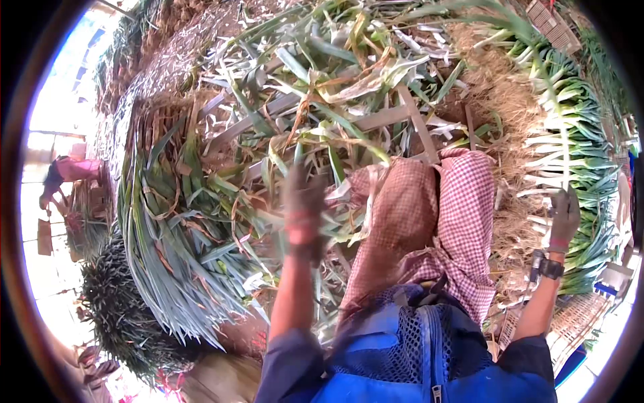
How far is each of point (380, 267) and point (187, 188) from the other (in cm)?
58.1

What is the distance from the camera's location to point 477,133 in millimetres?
702

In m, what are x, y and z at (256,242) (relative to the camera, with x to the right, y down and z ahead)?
(-0.314, 0.152, 0.760)

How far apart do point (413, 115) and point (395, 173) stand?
0.618 ft

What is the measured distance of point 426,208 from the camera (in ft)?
1.357

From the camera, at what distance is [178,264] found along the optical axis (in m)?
0.458

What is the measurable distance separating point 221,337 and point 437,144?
1632 mm

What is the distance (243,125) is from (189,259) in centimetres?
45.8

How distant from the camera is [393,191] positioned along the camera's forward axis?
438 millimetres

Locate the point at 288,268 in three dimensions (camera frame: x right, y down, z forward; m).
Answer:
(-0.082, 0.109, 0.334)

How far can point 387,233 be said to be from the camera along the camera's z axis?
42.0 centimetres

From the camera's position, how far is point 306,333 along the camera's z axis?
30.2 centimetres

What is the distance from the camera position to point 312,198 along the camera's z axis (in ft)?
1.158

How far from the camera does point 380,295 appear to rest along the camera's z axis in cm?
37.8

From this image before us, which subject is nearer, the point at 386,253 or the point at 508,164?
the point at 386,253

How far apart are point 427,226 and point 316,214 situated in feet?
0.798

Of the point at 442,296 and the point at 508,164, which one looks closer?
the point at 442,296

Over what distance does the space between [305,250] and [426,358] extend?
0.256 meters

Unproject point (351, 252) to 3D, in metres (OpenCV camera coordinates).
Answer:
(0.055, 0.172, 0.720)

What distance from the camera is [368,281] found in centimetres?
40.1
